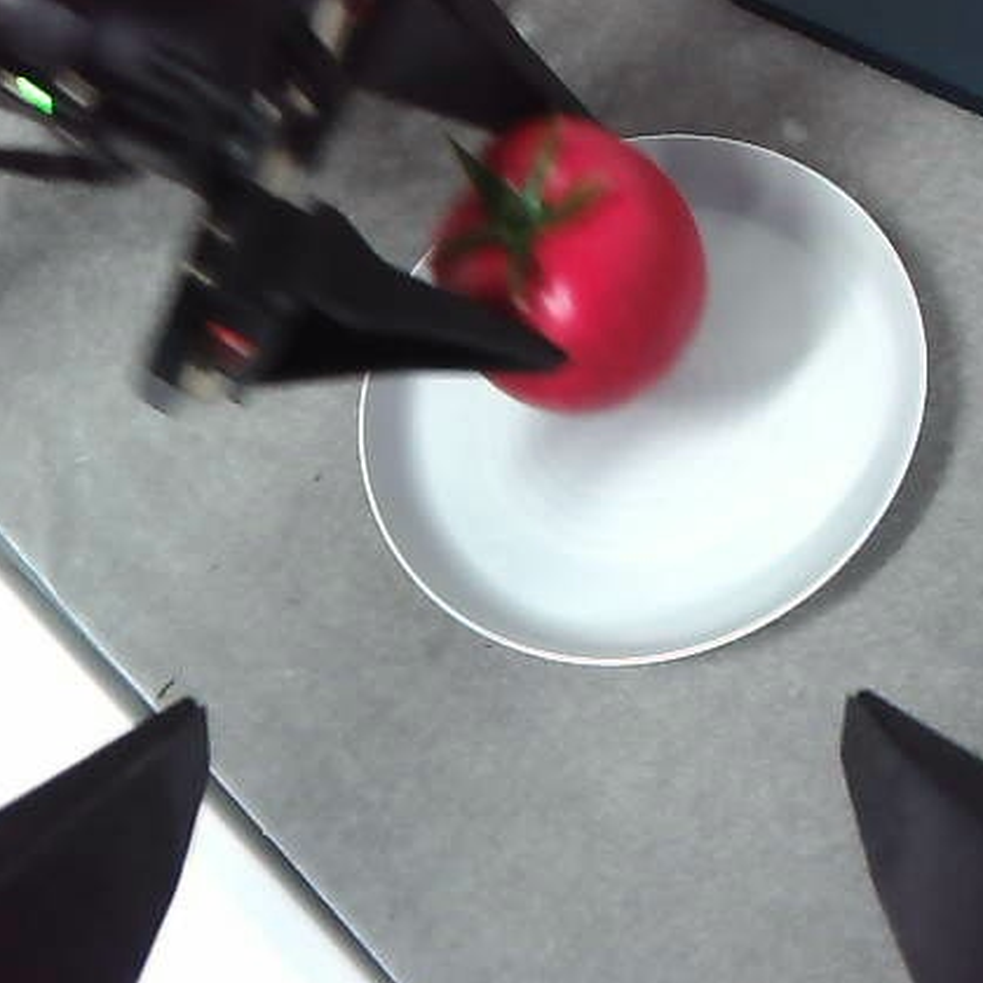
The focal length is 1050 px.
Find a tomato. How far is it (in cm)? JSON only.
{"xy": [578, 268], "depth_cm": 27.7}
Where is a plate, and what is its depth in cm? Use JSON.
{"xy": [789, 505], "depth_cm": 32.6}
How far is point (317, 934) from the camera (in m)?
0.33
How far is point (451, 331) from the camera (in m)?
0.27
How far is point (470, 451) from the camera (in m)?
0.37
